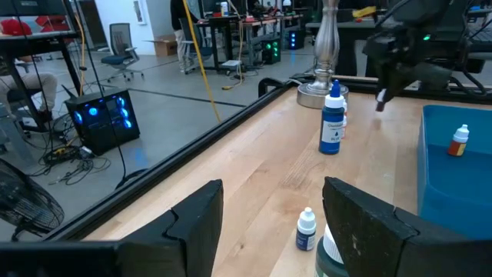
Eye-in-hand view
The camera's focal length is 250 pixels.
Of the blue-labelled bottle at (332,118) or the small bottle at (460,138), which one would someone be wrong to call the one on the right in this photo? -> the blue-labelled bottle
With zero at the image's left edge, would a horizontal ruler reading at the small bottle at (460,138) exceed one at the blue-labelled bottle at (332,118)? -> yes
